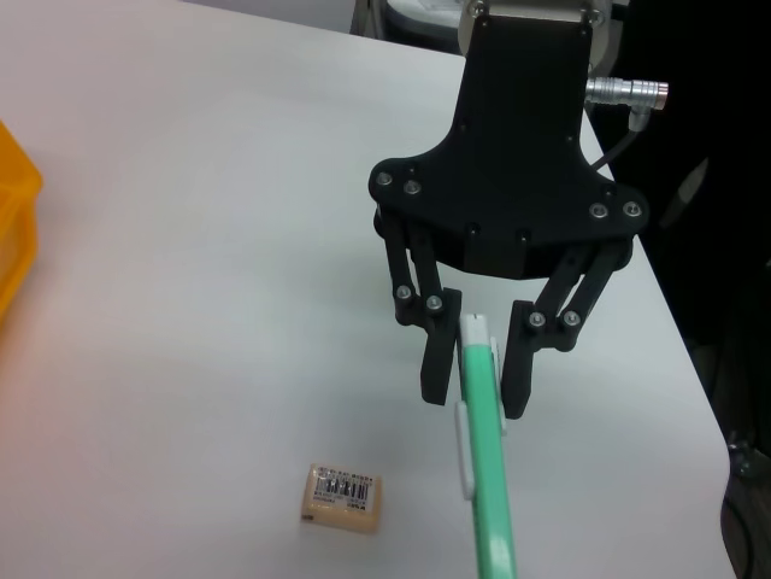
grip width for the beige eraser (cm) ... 3.3
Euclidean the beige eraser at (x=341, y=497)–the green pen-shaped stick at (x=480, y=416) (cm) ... 13.0
